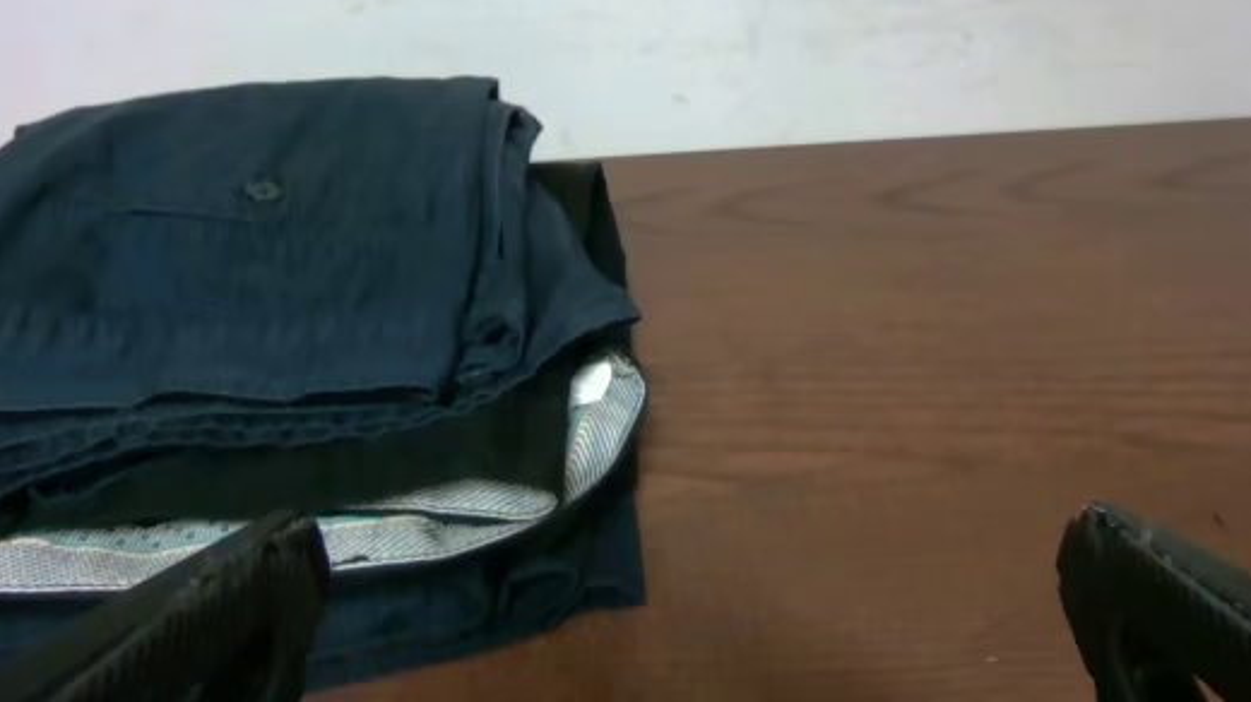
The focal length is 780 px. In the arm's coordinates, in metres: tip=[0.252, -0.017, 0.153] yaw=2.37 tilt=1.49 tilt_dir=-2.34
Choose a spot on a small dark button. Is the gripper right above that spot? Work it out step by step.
Small dark button: at (263, 191)
Where the gripper would land: below the picture
Offset right in the picture ≈ -0.179 m
Offset up in the picture ≈ 0.226 m
Picture right, in the arm's axes = (cos(yaw), sin(yaw)) = (cos(2.37), sin(2.37)) = (-0.717, 0.697)
Picture up, in the arm's axes = (-sin(yaw), cos(yaw)) = (-0.697, -0.717)
Move = offset right × picture right + offset up × picture up = -0.179 × (-0.717, 0.697) + 0.226 × (-0.697, -0.717) = (-0.029, -0.287) m
Target = tip + move = (0.252, -0.017) + (-0.029, -0.287) = (0.223, -0.304) m
Length of the move = √((-0.029)² + (-0.287)²) = 0.288 m
Lined up (within 0.02 m)? 0.288 ≥ 0.02, so no
